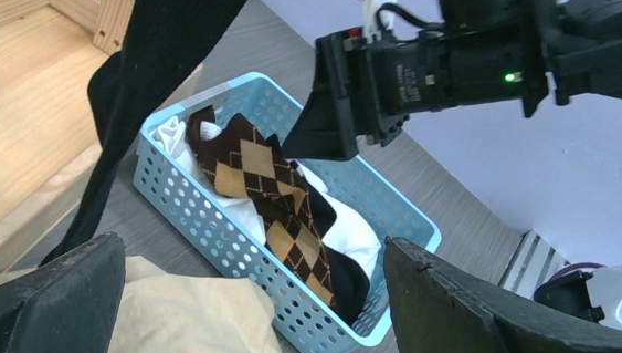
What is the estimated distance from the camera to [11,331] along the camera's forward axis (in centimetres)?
7.5

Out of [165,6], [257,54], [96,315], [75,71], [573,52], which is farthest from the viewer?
[257,54]

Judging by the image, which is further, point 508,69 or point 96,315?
point 508,69

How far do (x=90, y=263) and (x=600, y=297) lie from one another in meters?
0.499

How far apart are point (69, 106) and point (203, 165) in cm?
17.0

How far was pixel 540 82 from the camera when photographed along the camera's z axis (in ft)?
1.029

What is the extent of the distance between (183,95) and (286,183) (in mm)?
193

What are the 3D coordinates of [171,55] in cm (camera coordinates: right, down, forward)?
(-6.3, -5.4, 20.9)

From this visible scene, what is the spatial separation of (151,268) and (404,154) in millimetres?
507

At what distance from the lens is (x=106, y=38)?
579 millimetres

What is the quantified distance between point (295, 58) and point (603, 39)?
1.889 feet

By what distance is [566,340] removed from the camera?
0.221ft

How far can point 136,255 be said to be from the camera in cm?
43.9

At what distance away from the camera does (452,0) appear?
31.7cm

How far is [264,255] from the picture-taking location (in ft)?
1.363

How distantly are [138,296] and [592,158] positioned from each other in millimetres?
681

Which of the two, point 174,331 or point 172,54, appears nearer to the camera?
point 172,54

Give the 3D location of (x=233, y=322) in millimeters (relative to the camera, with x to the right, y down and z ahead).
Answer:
(-68, 127, 408)

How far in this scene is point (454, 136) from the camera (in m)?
0.827

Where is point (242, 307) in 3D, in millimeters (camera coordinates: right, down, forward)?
(-61, 114, 413)

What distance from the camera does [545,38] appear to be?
0.305 m

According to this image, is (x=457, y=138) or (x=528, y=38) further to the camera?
(x=457, y=138)

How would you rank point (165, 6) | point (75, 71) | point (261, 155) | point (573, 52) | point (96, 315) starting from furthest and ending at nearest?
1. point (75, 71)
2. point (261, 155)
3. point (573, 52)
4. point (165, 6)
5. point (96, 315)
